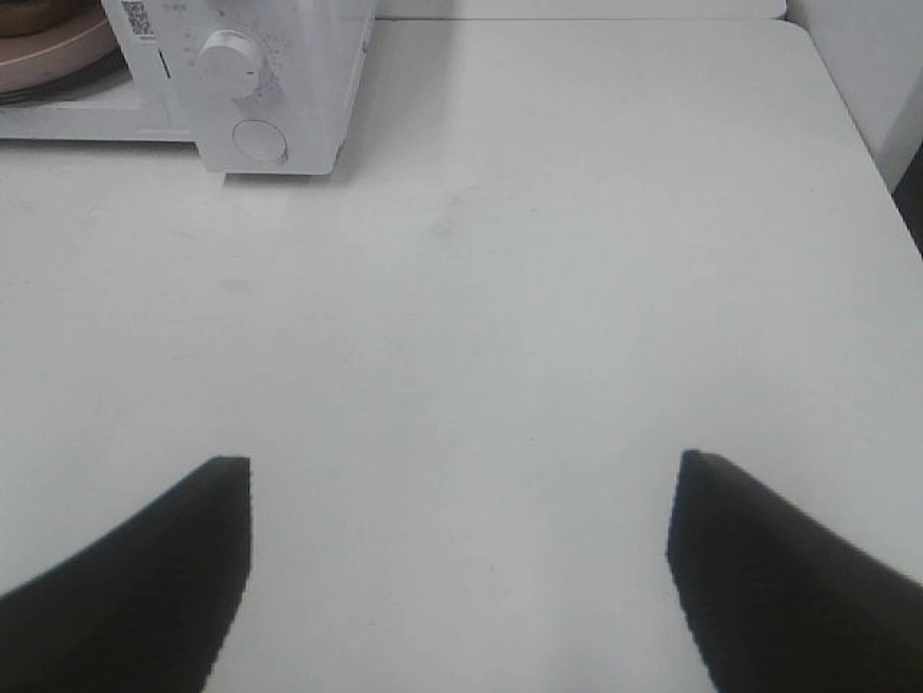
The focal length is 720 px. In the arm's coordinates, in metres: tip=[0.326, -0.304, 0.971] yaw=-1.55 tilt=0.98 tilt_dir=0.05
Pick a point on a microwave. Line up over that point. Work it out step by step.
Microwave: pixel (251, 80)
Where the gripper would land: below the image
Error right in the image ≈ -0.129 m
Error up in the image ≈ 0.335 m
Image right, in the arm's axes = (cos(yaw), sin(yaw)) = (cos(-1.55), sin(-1.55)) = (0.021, -1.000)
Image up, in the arm's axes = (-sin(yaw), cos(yaw)) = (1.000, 0.021)
Move = error right × image right + error up × image up = -0.129 × (0.021, -1.000) + 0.335 × (1.000, 0.021) = (0.332, 0.136) m
New position = tip + move = (0.326, -0.304) + (0.332, 0.136) = (0.658, -0.168) m
Distance to move = √(0.332² + 0.136²) = 0.359 m
Lined up before moving (within 0.02 m)? 0.359 ≥ 0.02, so no
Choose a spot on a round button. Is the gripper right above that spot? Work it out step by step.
Round button: pixel (257, 137)
Where the gripper would land: below the image
Error right in the image ≈ -0.141 m
Error up in the image ≈ 0.347 m
Image right, in the arm's axes = (cos(yaw), sin(yaw)) = (cos(-1.55), sin(-1.55)) = (0.021, -1.000)
Image up, in the arm's axes = (-sin(yaw), cos(yaw)) = (1.000, 0.021)
Move = error right × image right + error up × image up = -0.141 × (0.021, -1.000) + 0.347 × (1.000, 0.021) = (0.344, 0.148) m
New position = tip + move = (0.326, -0.304) + (0.344, 0.148) = (0.670, -0.156) m
Distance to move = √(0.344² + 0.148²) = 0.374 m
Lined up (within 0.02 m)? 0.374 ≥ 0.02, so no
